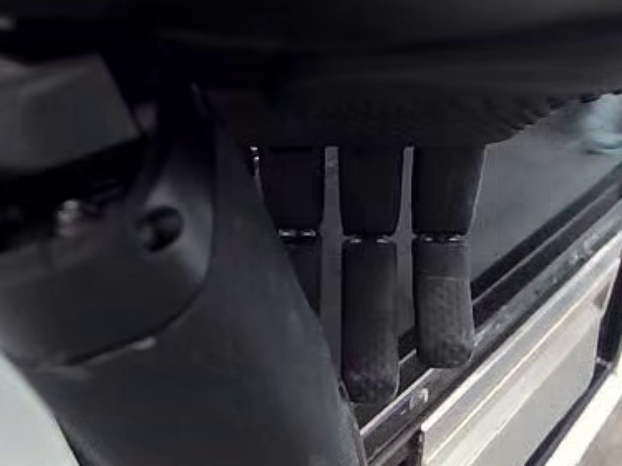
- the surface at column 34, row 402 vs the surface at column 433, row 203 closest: the surface at column 34, row 402
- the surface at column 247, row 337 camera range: 6.1 cm
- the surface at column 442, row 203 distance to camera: 12.7 cm
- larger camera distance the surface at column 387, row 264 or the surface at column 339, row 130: the surface at column 387, row 264
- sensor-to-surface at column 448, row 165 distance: 12.0 cm
